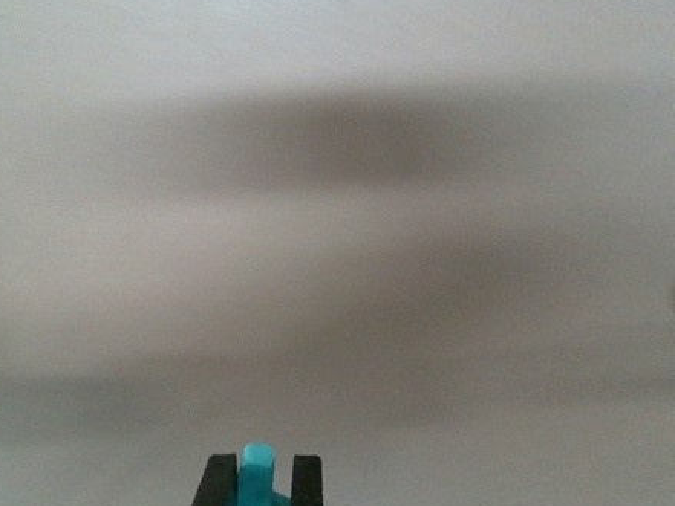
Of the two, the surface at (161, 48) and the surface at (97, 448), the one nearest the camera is the surface at (161, 48).
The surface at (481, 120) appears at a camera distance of 7.6 inches.
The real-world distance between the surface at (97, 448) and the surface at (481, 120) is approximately 7.5 inches.
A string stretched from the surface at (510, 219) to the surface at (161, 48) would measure 5.0 inches.
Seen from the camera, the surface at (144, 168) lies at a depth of 7.6 inches.
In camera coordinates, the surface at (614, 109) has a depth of 7.6 inches.
